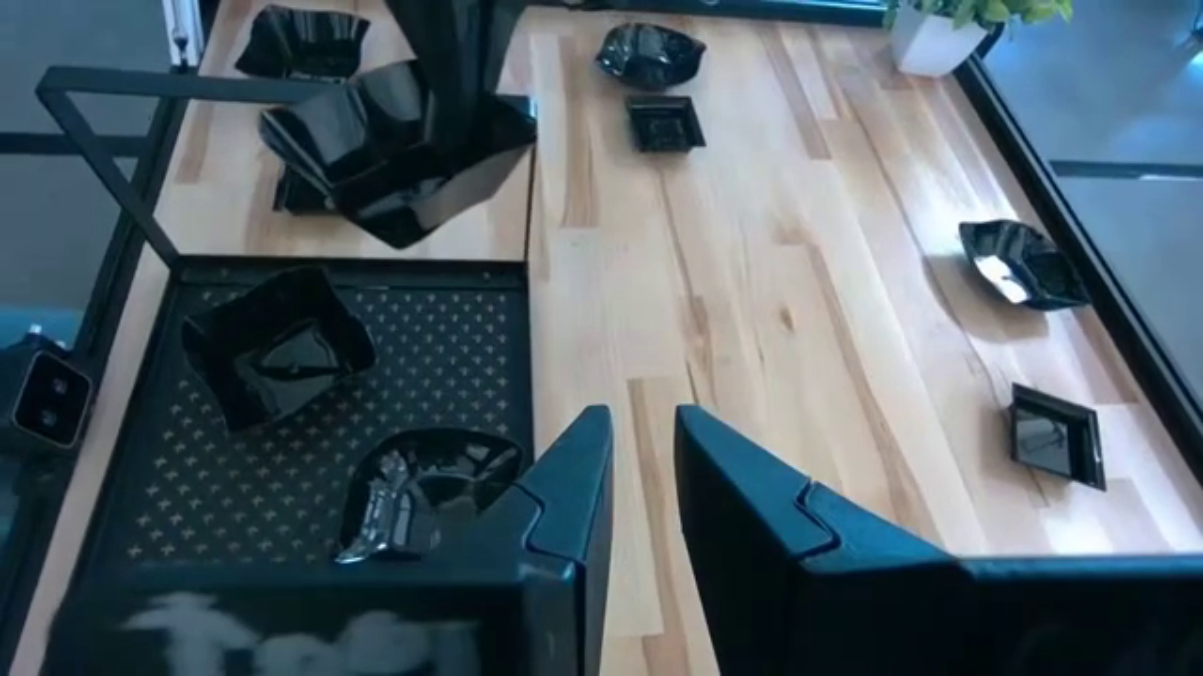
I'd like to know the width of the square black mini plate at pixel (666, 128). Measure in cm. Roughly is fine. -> around 6 centimeters
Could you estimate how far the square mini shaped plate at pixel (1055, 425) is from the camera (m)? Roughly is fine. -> around 0.44 meters
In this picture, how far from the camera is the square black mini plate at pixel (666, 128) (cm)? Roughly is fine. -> around 53 centimeters
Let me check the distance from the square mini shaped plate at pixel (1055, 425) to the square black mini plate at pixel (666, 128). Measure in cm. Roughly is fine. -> around 38 centimeters
